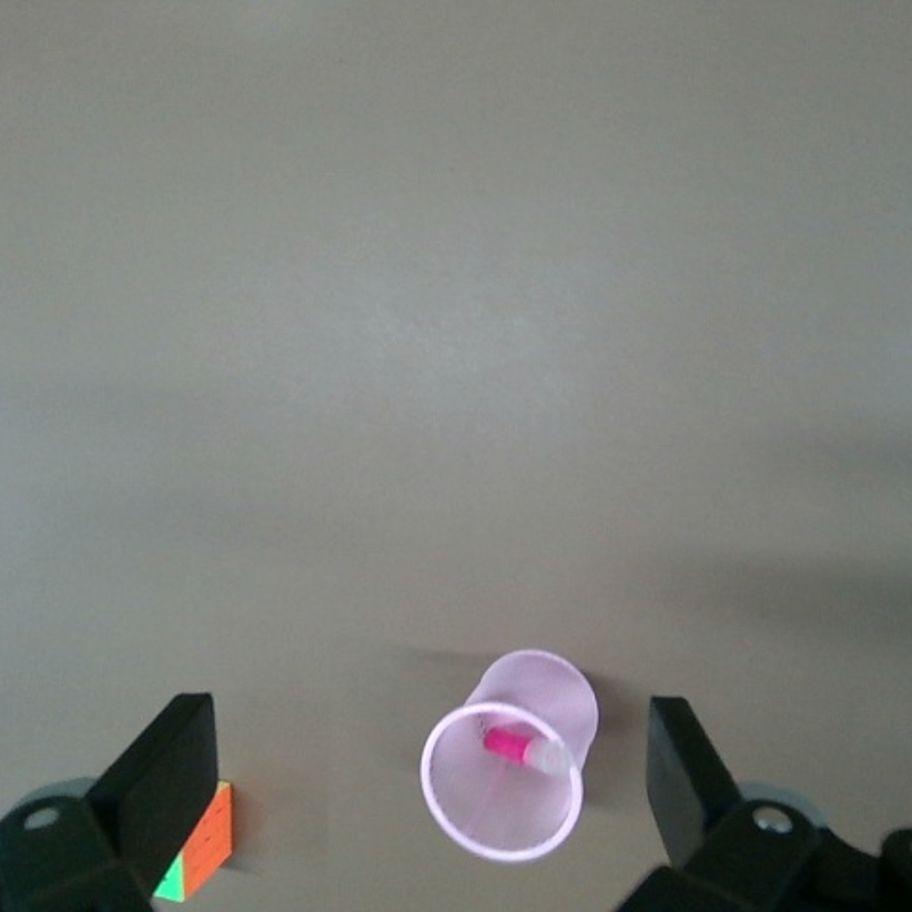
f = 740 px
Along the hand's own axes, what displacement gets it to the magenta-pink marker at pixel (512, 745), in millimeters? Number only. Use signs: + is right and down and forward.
31, 145, 296
